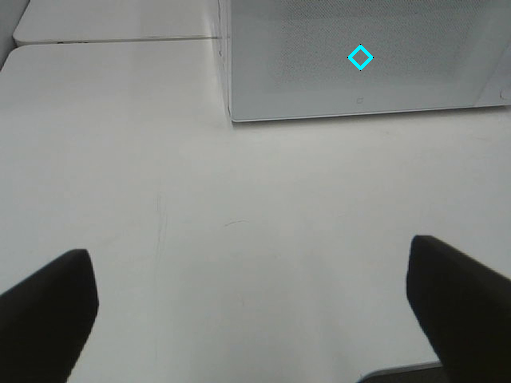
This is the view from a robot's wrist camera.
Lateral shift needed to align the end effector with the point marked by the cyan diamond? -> 0.136 metres right
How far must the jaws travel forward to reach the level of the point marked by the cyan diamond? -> 0.405 metres
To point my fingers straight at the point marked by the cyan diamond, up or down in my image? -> up
